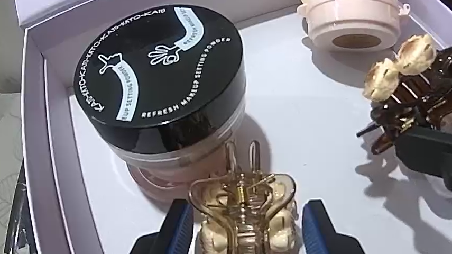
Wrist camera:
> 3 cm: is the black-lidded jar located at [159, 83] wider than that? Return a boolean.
true
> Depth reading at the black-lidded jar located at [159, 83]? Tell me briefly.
I'd say 11.0 cm.
